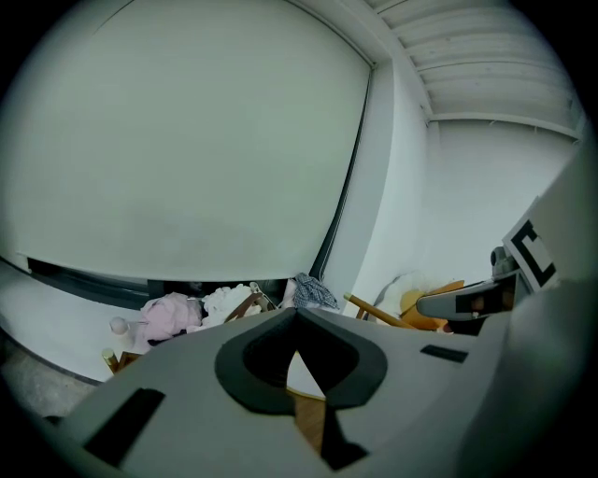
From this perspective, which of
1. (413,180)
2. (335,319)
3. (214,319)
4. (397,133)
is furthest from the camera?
(413,180)

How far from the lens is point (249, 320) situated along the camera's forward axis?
8.5 centimetres

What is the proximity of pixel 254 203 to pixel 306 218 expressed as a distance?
0.300m

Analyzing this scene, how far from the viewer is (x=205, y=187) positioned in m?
0.445

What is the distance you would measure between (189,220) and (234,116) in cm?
43.6

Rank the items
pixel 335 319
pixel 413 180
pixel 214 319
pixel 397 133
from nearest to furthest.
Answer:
pixel 335 319 < pixel 214 319 < pixel 397 133 < pixel 413 180

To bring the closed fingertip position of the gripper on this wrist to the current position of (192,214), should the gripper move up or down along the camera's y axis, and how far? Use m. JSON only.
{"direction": "up", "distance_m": 0.153}

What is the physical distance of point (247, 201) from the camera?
554mm

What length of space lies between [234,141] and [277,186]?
0.257 metres

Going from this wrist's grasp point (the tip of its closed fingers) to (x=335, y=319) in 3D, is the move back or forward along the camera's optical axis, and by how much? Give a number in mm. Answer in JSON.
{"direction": "back", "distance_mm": 24}

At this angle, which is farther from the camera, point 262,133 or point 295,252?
point 295,252

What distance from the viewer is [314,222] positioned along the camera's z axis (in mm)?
808

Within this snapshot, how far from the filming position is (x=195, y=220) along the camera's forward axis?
18.22 inches

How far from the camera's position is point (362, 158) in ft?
2.532

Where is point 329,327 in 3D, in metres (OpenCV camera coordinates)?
(0.021, 0.052, 0.075)

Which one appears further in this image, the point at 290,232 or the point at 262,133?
the point at 290,232

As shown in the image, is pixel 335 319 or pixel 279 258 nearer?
pixel 335 319

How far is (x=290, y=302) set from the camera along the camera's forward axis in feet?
2.584

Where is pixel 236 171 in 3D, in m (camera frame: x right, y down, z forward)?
(-0.225, -0.272, 0.491)

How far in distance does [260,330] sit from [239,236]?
0.564 m

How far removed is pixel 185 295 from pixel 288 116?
3.198 feet

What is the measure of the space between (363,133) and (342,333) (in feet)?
3.753

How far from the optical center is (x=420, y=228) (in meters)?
1.240

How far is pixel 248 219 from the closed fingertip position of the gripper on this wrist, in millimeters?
539

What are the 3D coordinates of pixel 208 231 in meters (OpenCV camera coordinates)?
(-0.339, -0.036, 0.505)

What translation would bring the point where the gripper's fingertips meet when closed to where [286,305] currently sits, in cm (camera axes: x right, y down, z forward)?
(-5.8, 33.3, 68.3)

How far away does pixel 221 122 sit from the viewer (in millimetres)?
395
